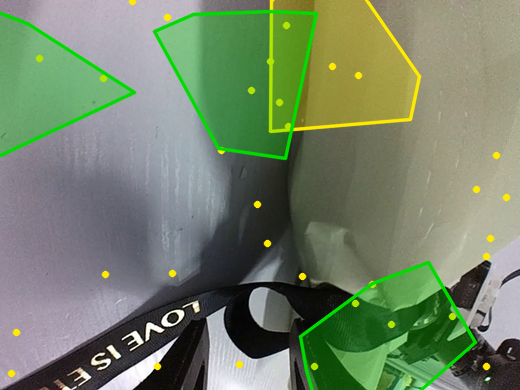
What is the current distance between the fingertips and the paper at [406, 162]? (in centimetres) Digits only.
7.7
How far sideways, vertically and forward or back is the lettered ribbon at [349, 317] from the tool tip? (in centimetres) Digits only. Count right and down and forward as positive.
(+3.6, -0.4, +0.1)
